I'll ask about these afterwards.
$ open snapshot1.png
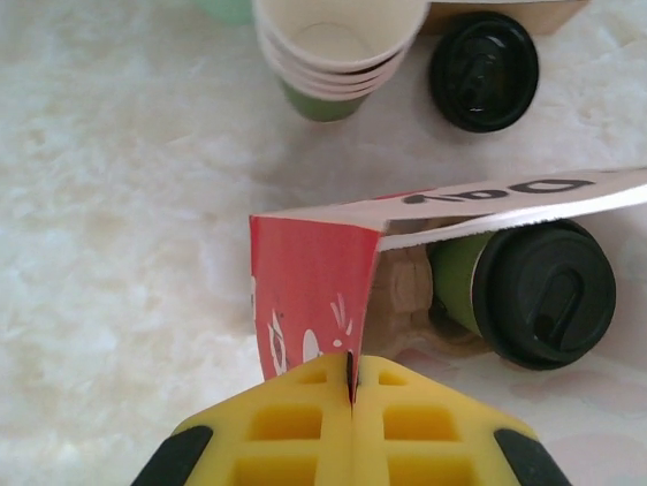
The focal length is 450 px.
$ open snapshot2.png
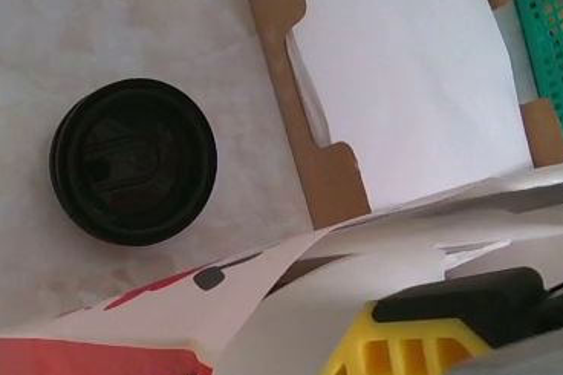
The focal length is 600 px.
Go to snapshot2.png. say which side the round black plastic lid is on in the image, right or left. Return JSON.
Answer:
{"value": "left"}
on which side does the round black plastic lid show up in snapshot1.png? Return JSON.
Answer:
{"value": "right"}
